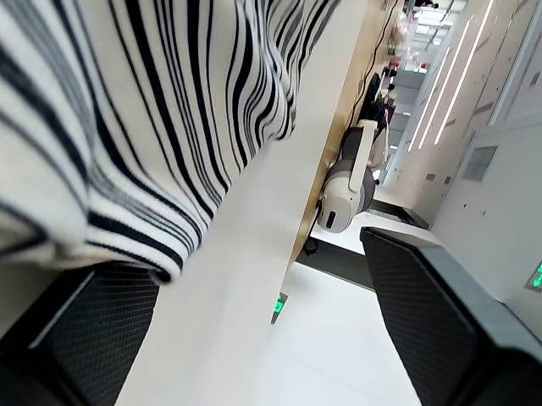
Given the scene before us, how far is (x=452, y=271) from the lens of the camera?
6.1cm

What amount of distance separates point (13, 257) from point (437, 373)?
0.104m

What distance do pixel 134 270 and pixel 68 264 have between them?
0.050 feet

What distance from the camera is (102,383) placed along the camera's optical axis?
64 millimetres

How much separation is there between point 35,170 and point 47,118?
11 millimetres

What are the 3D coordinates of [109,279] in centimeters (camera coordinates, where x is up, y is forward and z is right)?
(-1.5, 6.5, -4.0)

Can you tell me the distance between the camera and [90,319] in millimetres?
59

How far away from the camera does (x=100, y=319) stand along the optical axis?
0.205 ft

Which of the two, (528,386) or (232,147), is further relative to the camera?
(232,147)

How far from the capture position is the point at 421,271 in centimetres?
6.4

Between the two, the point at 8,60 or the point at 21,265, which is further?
the point at 21,265

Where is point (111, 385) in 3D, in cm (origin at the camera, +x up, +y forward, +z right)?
(-4.4, 6.7, -4.1)

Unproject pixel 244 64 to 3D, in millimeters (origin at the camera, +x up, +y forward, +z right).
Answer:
(55, 91, -9)

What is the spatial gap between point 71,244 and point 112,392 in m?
0.041

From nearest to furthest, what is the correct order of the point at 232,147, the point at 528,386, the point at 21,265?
the point at 528,386, the point at 21,265, the point at 232,147

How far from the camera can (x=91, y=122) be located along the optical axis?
62 mm

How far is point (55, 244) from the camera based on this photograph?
0.197 ft

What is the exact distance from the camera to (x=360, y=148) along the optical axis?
1.787 feet

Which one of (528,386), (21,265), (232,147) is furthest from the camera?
(232,147)

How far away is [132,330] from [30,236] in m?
0.036

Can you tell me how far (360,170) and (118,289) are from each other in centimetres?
52.1

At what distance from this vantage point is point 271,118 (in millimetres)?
130
